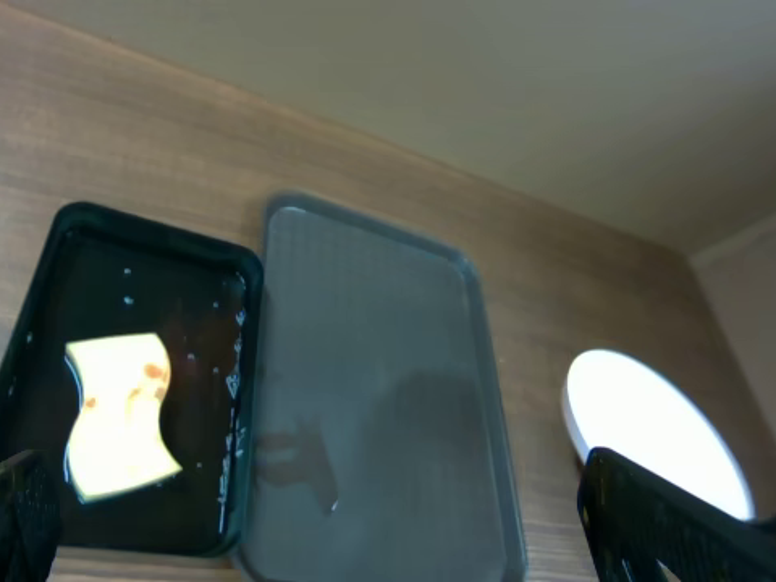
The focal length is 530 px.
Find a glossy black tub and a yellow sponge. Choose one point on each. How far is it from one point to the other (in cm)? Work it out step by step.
Glossy black tub: at (44, 324), depth ≈ 41.7 cm
Yellow sponge: at (118, 416), depth ≈ 38.3 cm
Difference across the image ≈ 9.8 cm
Depth difference = 41.7 - 38.3 = 3.4 cm
Total distance = √(difference across the image² + depth difference²) = √(9.8² + 3.4²) = 10.4 cm
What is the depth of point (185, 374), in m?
0.449
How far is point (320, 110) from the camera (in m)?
0.697
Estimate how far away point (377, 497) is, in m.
0.477
